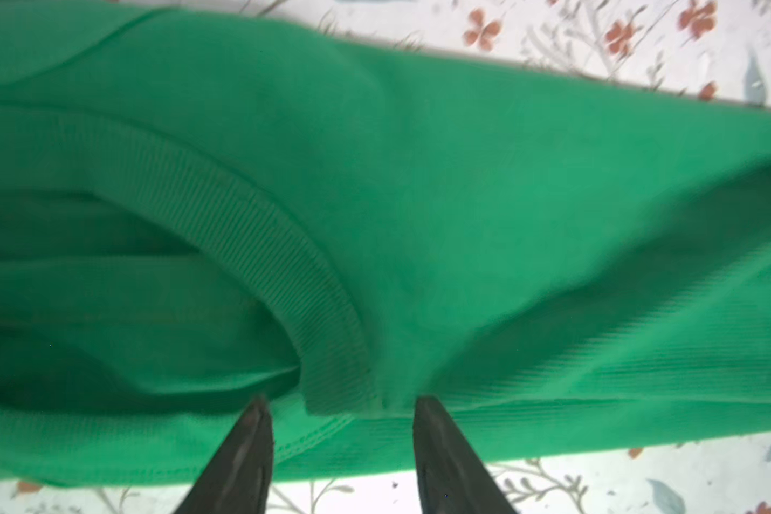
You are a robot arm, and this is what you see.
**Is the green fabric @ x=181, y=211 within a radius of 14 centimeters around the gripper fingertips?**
Yes

